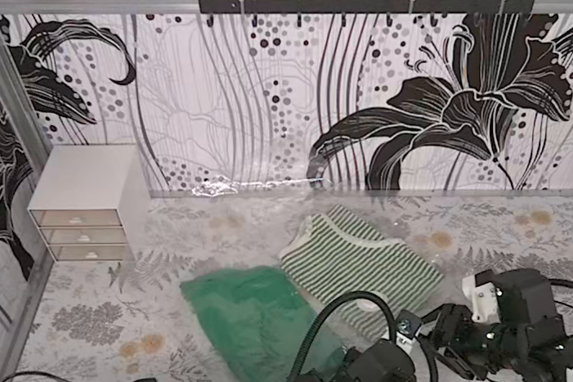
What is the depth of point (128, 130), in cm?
115.2
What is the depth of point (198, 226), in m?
1.181
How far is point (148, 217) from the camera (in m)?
1.192
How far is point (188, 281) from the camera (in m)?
1.102
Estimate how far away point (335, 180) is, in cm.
125.4
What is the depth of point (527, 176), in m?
1.253
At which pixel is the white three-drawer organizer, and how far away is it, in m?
(88, 202), 1.025 m
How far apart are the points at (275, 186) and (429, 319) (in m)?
0.538
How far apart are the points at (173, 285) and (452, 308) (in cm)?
52.9
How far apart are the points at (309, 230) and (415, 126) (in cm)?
28.4
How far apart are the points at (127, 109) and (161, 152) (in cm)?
11.2
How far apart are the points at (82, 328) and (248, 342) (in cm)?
30.1
